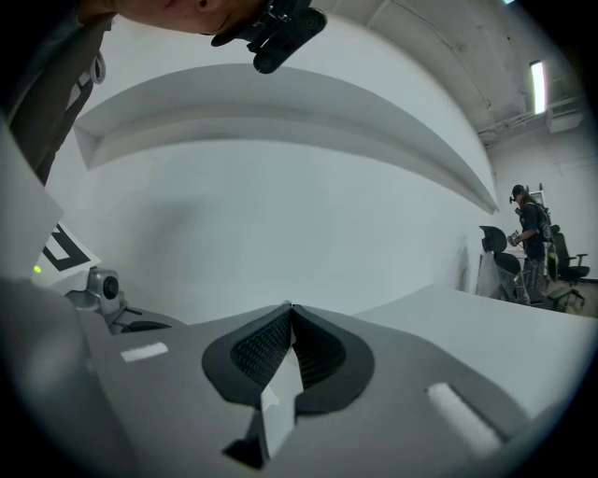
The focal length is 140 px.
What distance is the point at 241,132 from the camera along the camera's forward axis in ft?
1.20

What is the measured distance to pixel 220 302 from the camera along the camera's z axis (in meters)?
0.34

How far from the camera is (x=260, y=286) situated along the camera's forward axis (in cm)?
37.4

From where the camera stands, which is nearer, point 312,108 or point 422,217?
point 312,108

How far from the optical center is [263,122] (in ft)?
1.25

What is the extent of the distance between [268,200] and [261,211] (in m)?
0.04

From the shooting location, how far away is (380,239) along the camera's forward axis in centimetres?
48.1

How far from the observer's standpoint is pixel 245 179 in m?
0.37

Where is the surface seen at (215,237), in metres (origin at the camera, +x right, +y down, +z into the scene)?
(-0.225, 0.003, 0.348)

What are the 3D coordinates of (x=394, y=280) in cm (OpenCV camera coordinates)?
(39.3, 18.1, 49.9)

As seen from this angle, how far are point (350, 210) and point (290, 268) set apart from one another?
27.2cm

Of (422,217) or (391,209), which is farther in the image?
(422,217)

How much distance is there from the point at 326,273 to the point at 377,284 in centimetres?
22.3

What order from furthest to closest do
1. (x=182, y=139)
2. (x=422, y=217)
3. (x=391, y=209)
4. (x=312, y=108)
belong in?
(x=422, y=217) → (x=391, y=209) → (x=312, y=108) → (x=182, y=139)

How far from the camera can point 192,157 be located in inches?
12.96

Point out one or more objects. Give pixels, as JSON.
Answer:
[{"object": "tissue strip", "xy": [276, 402]}, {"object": "person", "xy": [530, 234]}]

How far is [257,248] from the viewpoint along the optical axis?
14.77 inches

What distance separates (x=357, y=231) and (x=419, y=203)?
42.4 centimetres
